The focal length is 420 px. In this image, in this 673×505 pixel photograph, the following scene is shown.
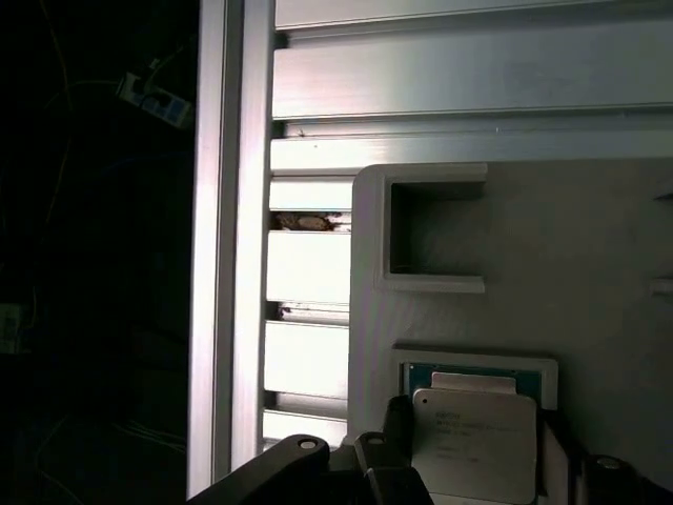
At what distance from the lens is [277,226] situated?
18.7 cm

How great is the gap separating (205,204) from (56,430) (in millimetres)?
1353

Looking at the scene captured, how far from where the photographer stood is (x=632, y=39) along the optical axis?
0.494 ft

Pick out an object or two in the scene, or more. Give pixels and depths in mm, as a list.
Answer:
- pale grey holder [526,263]: 154 mm
- chip [474,447]: 155 mm

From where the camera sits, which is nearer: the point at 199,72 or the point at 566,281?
the point at 566,281

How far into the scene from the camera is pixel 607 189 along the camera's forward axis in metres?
0.148

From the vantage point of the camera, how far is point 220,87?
0.612 feet

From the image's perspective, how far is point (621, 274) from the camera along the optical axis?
0.147 m

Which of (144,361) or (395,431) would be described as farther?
(144,361)

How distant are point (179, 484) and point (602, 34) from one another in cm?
127.9

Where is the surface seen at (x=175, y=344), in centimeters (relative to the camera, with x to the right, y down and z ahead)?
(-42.0, 22.1, 109.5)

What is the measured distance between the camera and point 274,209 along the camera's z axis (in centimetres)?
18.4

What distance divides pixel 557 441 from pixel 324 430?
0.297 feet

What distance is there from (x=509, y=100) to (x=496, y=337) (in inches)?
3.59

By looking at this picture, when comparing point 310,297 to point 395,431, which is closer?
point 395,431

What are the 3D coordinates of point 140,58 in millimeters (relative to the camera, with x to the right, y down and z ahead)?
(-523, -544, 1111)

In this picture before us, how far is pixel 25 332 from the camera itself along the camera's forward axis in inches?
47.46

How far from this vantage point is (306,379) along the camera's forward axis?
0.592 ft
